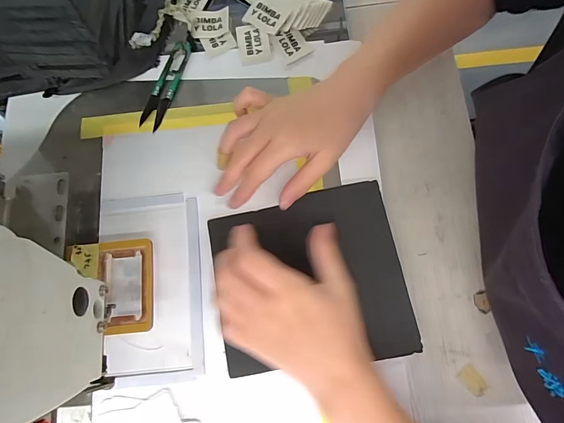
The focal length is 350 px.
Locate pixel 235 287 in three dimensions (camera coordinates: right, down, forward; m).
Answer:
(-0.032, 0.053, 0.244)

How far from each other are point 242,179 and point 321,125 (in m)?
0.082

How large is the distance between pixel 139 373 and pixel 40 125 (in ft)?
0.915

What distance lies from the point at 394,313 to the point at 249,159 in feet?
0.616

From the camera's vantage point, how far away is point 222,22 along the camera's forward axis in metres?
0.385

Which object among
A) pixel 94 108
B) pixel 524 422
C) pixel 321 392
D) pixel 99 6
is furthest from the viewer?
pixel 94 108

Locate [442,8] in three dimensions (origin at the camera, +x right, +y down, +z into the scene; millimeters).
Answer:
(146, -185, 319)

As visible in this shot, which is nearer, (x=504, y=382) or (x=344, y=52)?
(x=504, y=382)

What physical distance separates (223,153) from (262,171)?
0.045 meters

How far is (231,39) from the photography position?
0.380 m

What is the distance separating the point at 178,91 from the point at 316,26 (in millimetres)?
166

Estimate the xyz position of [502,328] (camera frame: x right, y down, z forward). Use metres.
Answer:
(0.170, 0.090, 0.269)

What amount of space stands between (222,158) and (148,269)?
0.393 feet

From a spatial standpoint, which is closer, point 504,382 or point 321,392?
point 321,392

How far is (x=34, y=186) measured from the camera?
0.320 m

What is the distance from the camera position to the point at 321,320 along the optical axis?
242 mm

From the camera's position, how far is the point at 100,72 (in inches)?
13.98

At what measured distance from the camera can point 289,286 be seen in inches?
9.53

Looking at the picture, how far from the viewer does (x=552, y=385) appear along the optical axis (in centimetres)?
23.2

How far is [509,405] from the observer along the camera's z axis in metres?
0.303

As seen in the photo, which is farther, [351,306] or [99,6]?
[99,6]

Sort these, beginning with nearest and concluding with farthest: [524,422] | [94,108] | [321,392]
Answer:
1. [321,392]
2. [524,422]
3. [94,108]

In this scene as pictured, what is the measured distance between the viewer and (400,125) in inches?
14.31
